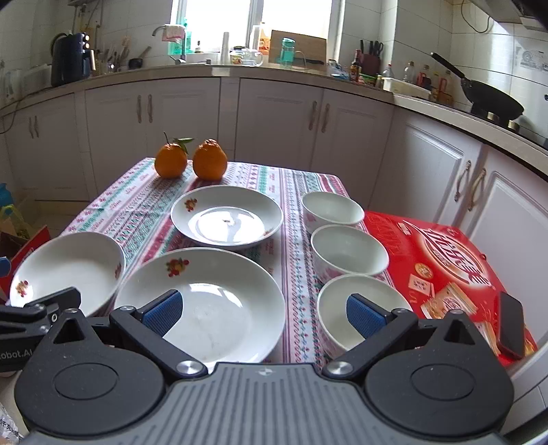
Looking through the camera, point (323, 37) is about 1277 mm away.
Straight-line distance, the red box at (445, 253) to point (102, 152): 1518 mm.
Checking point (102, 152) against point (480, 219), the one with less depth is point (480, 219).
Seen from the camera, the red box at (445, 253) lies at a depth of 445 mm.
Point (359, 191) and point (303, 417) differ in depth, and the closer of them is point (303, 417).
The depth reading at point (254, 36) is 1192 mm.
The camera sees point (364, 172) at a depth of 1236 mm.
